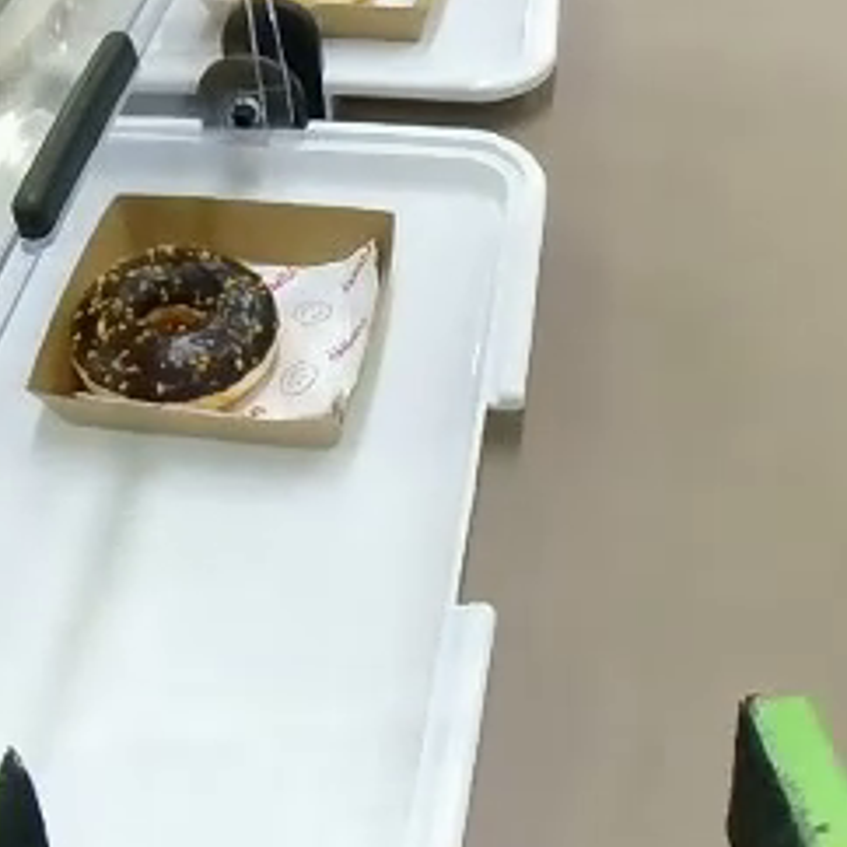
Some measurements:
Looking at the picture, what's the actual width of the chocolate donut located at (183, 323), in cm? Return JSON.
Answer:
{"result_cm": 9.2}
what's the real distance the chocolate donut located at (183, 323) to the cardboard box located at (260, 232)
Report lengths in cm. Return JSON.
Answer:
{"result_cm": 7.3}
